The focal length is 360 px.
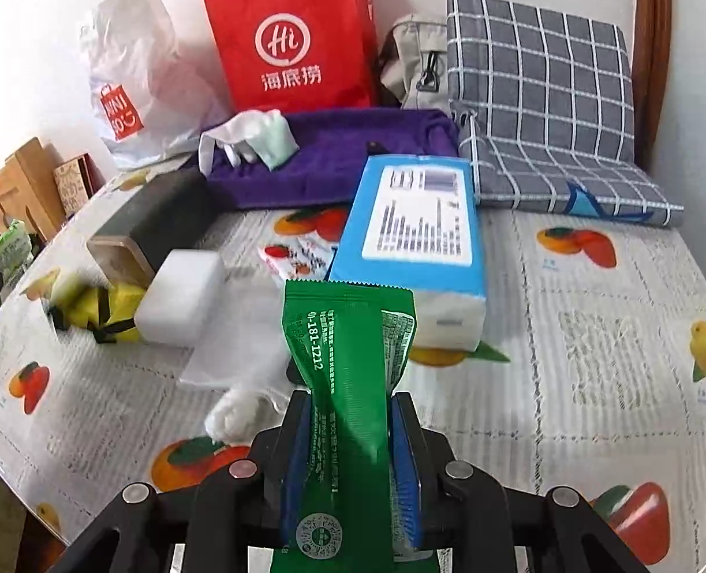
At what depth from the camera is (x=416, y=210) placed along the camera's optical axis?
0.232m

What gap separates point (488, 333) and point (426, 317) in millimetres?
56

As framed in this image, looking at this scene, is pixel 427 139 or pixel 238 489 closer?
pixel 238 489

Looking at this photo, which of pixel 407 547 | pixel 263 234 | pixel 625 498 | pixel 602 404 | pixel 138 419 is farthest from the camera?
pixel 263 234

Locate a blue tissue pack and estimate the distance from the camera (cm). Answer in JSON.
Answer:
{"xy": [419, 225], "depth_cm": 22.1}

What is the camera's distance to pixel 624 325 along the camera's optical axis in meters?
0.214

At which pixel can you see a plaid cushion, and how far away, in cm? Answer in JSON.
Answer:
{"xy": [546, 93], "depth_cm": 35.3}

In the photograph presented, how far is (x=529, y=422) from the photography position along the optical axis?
17.8 cm

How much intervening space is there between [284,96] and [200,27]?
0.896 feet

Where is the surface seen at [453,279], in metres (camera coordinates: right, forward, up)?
(0.054, 0.188, 0.004)

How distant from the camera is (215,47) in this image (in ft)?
1.747

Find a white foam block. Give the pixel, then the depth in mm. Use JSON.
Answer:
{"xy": [182, 298], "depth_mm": 244}

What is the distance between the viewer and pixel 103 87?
405 millimetres

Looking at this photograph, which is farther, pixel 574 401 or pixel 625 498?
pixel 574 401

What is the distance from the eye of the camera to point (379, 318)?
0.440 ft

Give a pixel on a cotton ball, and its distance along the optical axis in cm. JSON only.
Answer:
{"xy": [234, 410], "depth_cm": 18.6}

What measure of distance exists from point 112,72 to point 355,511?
626mm

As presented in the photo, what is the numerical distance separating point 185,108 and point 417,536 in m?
0.609

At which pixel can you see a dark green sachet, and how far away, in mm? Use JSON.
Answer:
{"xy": [350, 381], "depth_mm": 116}

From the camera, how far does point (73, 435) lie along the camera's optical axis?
197 mm

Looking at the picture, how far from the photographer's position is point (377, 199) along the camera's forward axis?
0.245 m

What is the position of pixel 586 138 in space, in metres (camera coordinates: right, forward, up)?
(0.304, 0.364, 0.199)

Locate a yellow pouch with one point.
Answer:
[107,306]
